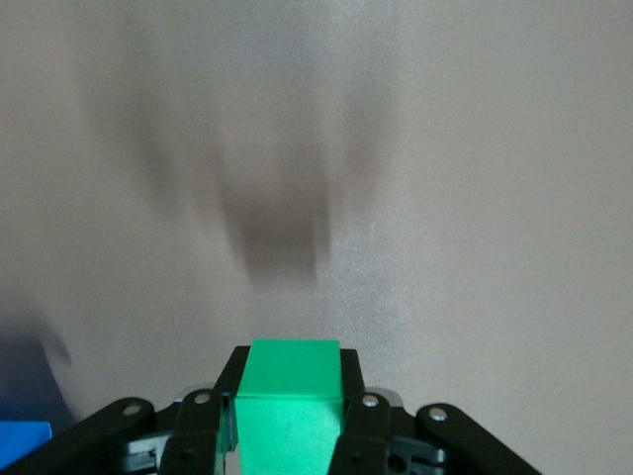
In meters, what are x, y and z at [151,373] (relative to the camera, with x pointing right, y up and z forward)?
(-0.094, -0.074, 0.213)

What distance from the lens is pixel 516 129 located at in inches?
6.73

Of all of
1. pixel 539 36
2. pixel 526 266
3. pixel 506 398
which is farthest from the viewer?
pixel 506 398

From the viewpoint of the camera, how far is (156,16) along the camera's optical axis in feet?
0.494

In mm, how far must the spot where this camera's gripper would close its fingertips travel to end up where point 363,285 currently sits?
61

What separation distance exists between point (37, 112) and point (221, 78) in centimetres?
8.1

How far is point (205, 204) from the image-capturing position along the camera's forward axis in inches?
7.10

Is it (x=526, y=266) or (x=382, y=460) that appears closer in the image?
(x=382, y=460)

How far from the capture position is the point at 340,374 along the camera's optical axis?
134 mm

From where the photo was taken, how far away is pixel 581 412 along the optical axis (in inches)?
9.30

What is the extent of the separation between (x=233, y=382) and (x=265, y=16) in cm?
13.9

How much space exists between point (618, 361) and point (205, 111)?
0.265 m

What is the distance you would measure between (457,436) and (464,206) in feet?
0.373

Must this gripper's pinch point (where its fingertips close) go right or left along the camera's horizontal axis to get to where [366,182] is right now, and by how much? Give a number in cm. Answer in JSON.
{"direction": "right", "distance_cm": 3.2}

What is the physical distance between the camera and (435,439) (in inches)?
3.98

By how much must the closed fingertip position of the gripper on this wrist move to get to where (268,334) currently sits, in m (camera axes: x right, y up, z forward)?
(-0.017, 0.012, 0.042)

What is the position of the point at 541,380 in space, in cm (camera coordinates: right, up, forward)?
(13.3, -8.3, 22.7)

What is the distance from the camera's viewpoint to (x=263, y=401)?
0.367 ft

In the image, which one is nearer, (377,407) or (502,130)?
(377,407)

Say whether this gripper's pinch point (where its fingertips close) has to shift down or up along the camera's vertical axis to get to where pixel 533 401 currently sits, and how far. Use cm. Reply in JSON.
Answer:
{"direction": "down", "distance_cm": 3.6}

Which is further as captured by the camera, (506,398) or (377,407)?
(506,398)

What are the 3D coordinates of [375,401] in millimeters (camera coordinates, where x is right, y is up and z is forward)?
(17, -48, 116)

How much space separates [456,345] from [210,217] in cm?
15.3

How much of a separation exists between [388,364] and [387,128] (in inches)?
5.27

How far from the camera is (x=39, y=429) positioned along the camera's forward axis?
0.604ft

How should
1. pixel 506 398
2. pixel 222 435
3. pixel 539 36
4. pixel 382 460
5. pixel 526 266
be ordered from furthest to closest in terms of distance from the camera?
pixel 506 398 > pixel 526 266 > pixel 539 36 > pixel 222 435 > pixel 382 460

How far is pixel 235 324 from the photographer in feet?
0.664
